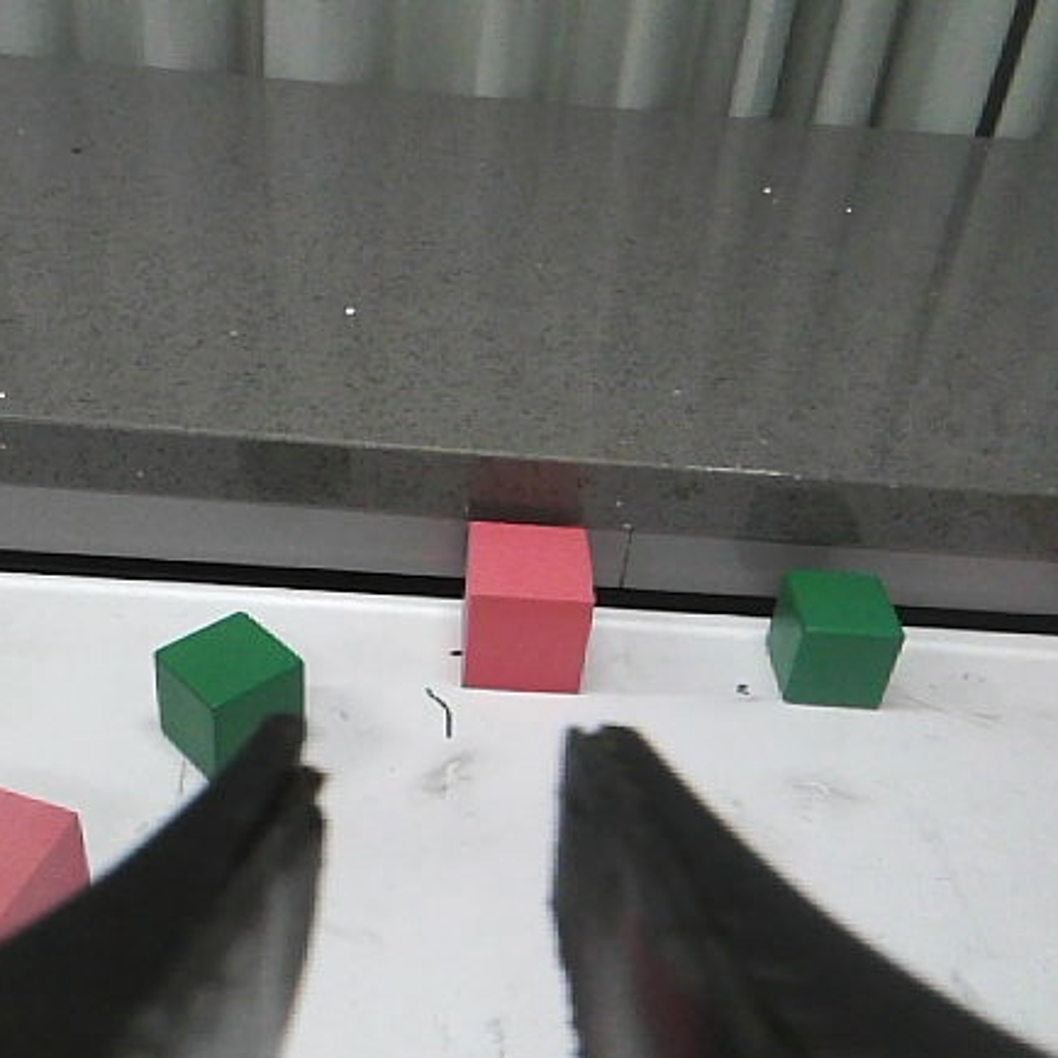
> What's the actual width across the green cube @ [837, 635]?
6.5 cm.
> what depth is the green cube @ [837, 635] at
57.4 cm.
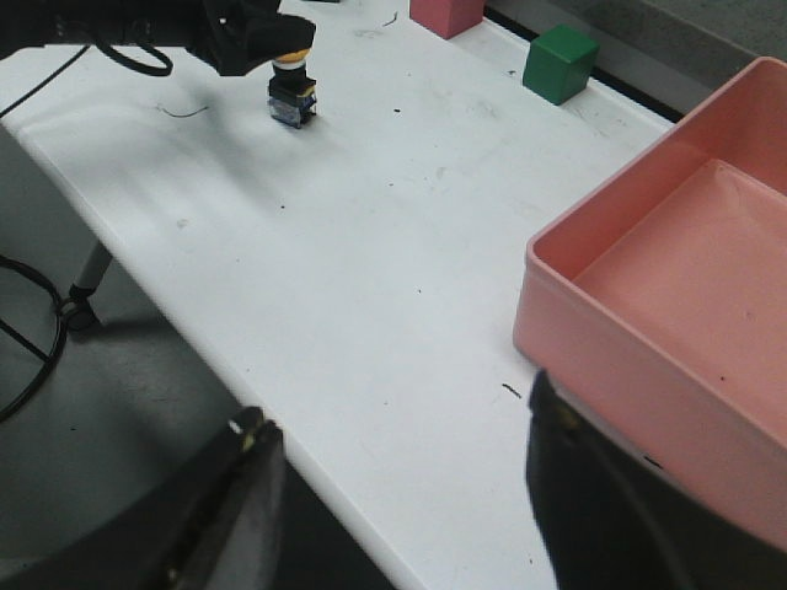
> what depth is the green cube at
56.7 cm.
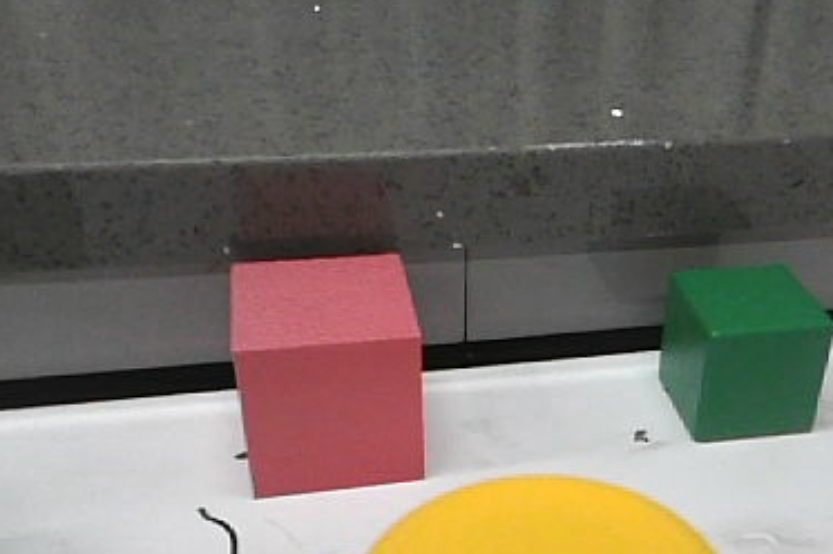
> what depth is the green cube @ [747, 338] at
39.2 cm.
